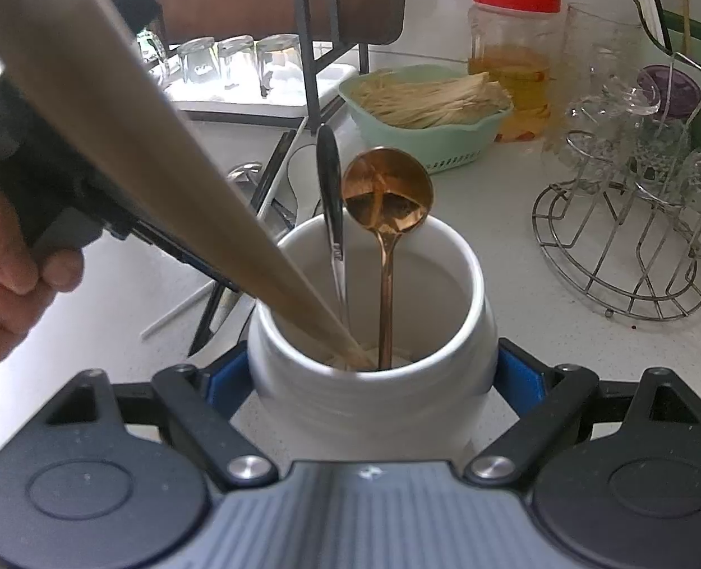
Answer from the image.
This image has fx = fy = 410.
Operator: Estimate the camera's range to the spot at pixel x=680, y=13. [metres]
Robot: Approx. 0.267 metres.
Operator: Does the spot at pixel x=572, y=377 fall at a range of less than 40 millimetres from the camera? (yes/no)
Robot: No.
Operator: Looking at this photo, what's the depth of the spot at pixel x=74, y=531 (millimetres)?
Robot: Approx. 39 millimetres.
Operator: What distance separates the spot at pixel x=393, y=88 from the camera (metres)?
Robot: Approx. 0.362 metres.
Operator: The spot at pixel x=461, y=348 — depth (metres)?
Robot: Approx. 0.098 metres.
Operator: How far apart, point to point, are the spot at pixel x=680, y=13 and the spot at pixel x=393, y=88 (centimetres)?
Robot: Approx. 34.8 centimetres.
